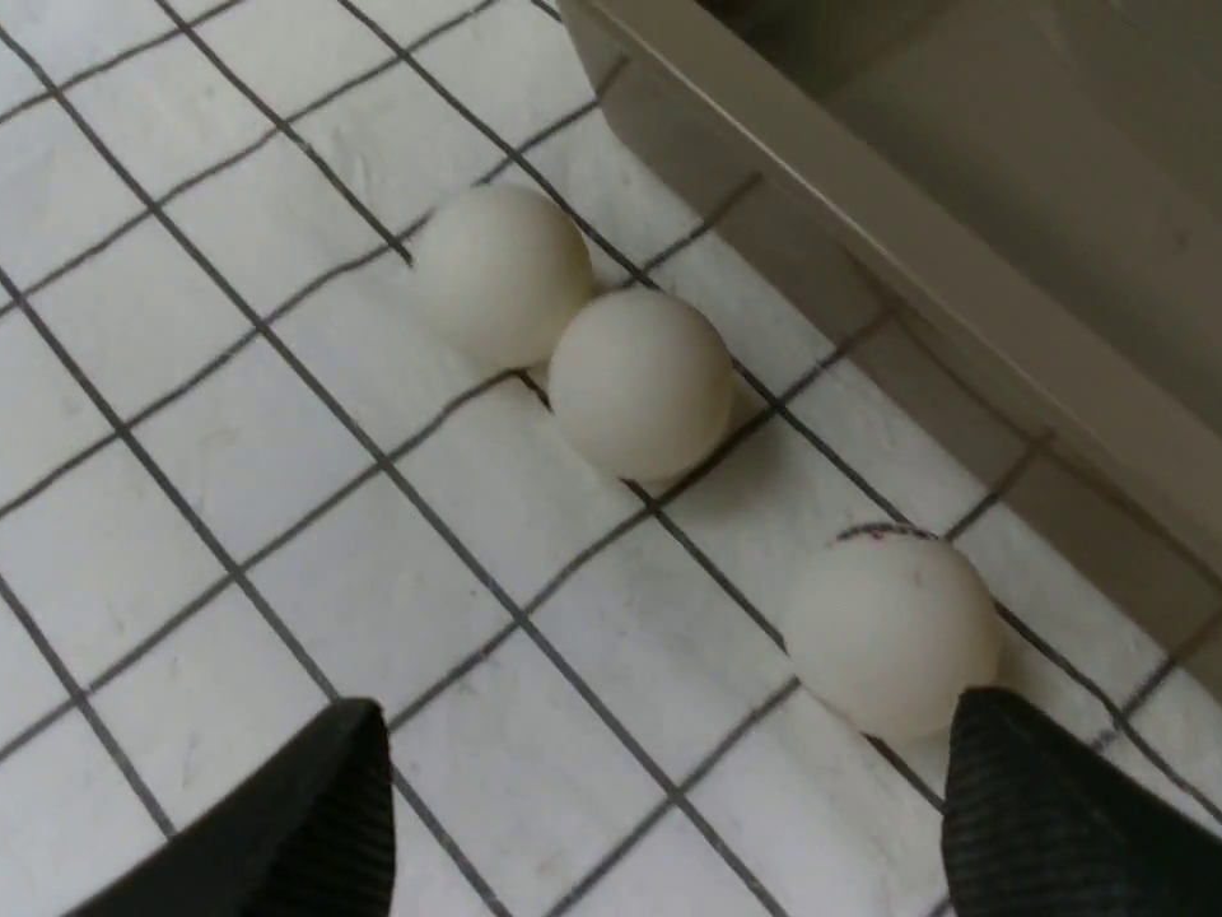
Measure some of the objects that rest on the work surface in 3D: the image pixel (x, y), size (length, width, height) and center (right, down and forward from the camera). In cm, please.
1. white ball: [640, 386]; [3.6, 3.3, 3.3]; [0.6, -1.2, 24.9] cm
2. white ball: [500, 273]; [3.5, 3.5, 3.4]; [-2.4, -3.6, 26.2] cm

